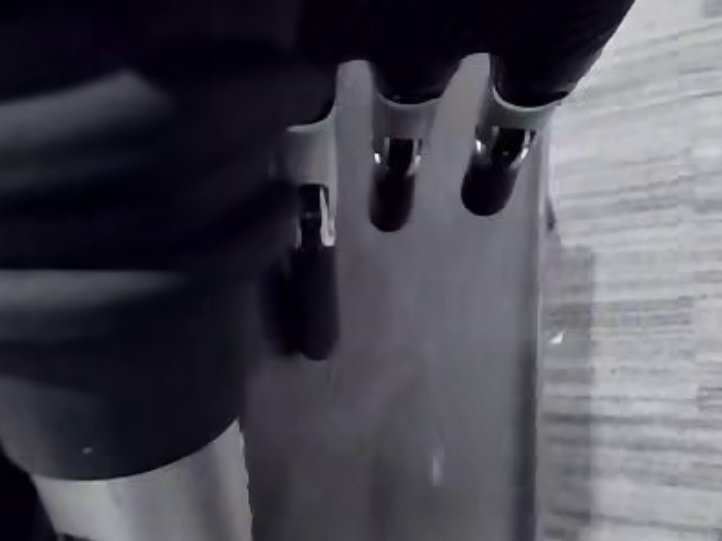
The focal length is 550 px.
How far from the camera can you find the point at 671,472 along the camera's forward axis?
23.09 inches

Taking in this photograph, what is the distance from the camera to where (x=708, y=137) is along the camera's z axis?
0.664 m

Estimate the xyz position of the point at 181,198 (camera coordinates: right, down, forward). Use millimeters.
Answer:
(-17, -7, 52)

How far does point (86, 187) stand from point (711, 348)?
68.8 centimetres

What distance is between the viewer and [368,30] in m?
0.076

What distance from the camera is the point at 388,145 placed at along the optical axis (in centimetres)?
15.3

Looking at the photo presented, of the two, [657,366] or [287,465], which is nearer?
[287,465]

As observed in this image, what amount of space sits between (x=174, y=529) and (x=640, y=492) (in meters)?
0.655

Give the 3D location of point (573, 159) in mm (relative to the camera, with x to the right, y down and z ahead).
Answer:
(261, -134, 729)

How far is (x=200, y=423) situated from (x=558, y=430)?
665 millimetres

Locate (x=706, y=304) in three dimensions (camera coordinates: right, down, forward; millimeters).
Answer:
(366, 38, 619)

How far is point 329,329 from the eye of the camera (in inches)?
6.51

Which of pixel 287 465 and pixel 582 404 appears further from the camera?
pixel 582 404

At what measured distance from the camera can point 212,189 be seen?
5.3 cm

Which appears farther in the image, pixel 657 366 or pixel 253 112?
pixel 657 366

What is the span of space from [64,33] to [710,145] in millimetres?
749

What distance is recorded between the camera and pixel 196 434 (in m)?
0.061

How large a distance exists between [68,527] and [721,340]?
68.2 cm

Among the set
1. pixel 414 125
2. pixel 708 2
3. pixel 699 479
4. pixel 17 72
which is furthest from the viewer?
pixel 708 2

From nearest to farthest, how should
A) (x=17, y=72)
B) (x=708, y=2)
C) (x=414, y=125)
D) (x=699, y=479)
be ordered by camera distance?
(x=17, y=72)
(x=414, y=125)
(x=699, y=479)
(x=708, y=2)

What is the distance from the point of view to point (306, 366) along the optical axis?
0.159m

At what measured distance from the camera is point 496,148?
5.88 inches
